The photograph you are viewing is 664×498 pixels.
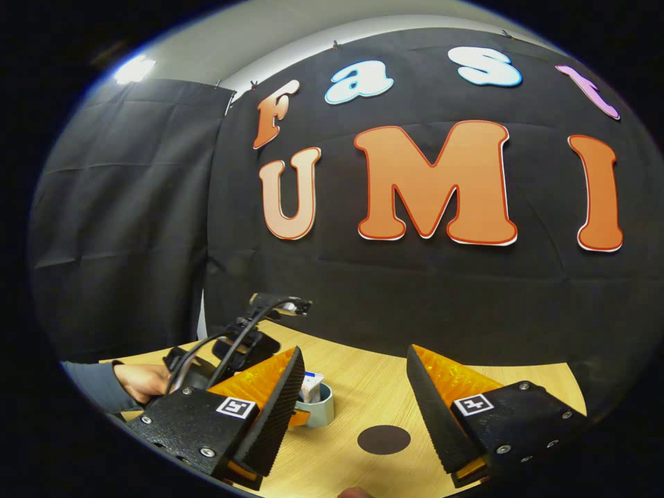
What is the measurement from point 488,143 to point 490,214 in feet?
0.605

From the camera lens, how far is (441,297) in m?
0.457

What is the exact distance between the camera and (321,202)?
635 millimetres

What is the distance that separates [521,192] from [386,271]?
0.388 meters

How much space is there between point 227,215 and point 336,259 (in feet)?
1.922

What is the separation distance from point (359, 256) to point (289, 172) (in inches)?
16.30

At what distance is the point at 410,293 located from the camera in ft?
1.653

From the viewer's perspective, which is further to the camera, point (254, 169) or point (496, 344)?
point (254, 169)

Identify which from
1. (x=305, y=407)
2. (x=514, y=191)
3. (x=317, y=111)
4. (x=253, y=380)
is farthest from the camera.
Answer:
(x=317, y=111)

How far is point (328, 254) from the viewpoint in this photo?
639 millimetres

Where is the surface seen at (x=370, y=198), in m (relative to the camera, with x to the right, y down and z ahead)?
(0.094, -0.144, 0.534)

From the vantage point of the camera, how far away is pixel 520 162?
0.306m

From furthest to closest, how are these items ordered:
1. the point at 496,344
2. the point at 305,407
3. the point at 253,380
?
the point at 496,344 → the point at 305,407 → the point at 253,380

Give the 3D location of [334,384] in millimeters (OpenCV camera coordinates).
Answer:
(-2, 369, 447)

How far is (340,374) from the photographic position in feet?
1.613

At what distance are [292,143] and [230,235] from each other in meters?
0.499

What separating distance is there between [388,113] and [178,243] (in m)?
0.966

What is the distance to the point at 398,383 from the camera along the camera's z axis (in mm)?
427

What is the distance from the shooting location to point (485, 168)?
0.354m

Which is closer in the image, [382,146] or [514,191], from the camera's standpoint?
[514,191]

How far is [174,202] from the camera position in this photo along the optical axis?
794mm

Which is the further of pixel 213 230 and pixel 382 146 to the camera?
pixel 213 230

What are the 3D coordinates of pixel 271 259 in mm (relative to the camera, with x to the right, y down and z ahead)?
(-225, 44, 805)
